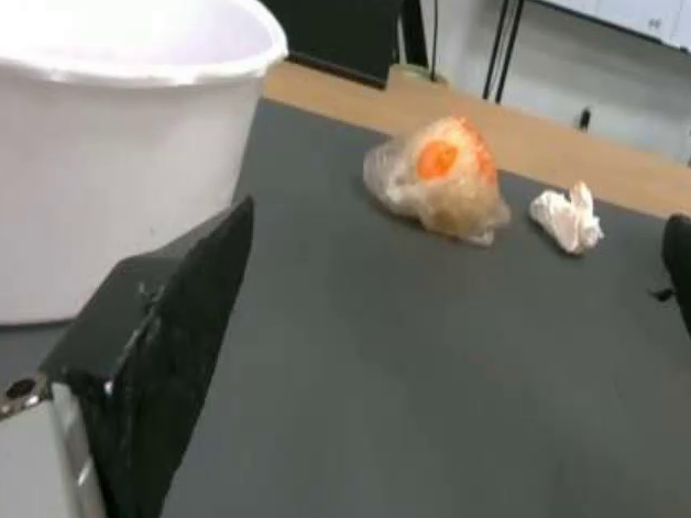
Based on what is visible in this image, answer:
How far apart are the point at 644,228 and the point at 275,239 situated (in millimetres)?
372

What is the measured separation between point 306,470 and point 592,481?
12.9 centimetres

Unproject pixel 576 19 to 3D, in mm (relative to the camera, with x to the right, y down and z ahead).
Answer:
(1289, -1008, 2812)

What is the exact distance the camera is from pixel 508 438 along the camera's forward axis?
24.2 cm

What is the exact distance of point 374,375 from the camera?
0.257 meters

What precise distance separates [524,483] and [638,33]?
301.7cm

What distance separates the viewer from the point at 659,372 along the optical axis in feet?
1.007

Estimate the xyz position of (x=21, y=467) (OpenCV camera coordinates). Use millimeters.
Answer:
(-40, 19, 72)

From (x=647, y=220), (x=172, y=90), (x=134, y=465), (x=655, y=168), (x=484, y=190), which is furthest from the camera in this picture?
(x=655, y=168)

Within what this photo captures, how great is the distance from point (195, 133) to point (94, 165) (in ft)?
0.126

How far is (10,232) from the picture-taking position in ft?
0.681

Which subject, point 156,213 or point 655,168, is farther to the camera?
point 655,168

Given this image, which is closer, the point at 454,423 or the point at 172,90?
the point at 172,90

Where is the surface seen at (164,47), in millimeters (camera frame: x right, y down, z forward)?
(-113, -101, 352)

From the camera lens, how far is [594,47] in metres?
2.865

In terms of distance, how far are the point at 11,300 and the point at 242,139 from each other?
106 millimetres

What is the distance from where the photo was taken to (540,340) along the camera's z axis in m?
0.308

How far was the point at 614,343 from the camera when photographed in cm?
32.0

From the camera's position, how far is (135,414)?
87 millimetres

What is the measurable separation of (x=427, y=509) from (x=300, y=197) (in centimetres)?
20.8

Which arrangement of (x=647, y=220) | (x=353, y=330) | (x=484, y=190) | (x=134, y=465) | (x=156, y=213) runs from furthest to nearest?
1. (x=647, y=220)
2. (x=484, y=190)
3. (x=353, y=330)
4. (x=156, y=213)
5. (x=134, y=465)

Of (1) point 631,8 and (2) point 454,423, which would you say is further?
(1) point 631,8

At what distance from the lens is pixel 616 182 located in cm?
60.0
